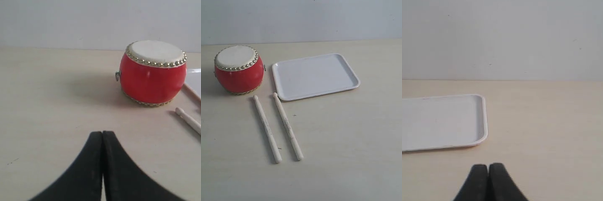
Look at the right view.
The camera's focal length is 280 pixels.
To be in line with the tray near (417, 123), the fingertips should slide 12.7 centimeters to the left.
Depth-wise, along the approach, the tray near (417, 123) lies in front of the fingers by 40.5 centimeters.
